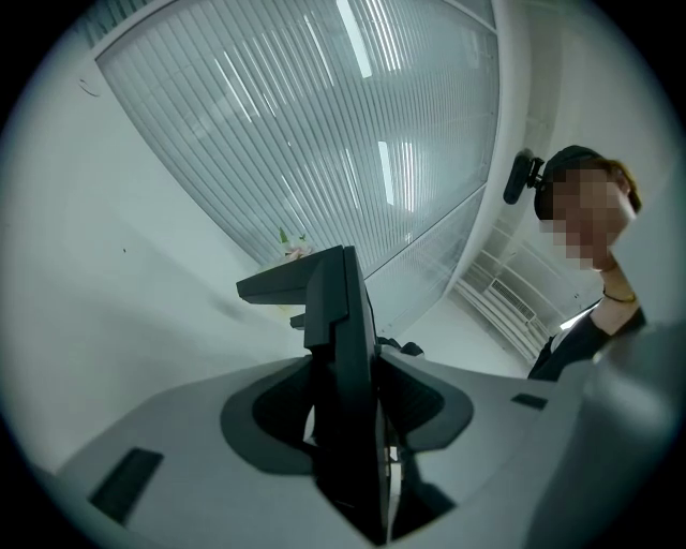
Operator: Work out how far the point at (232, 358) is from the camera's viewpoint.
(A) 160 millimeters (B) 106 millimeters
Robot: A
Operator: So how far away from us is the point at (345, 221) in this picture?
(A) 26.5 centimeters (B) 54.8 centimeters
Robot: B
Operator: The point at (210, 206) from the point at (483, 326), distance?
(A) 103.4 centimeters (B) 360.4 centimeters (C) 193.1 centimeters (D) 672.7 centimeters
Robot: B
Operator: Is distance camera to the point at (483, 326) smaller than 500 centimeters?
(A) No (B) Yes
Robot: B
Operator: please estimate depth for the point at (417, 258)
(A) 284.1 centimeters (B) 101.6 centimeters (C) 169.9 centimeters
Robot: B
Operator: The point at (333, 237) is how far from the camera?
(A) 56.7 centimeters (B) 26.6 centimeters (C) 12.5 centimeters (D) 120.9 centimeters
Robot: A
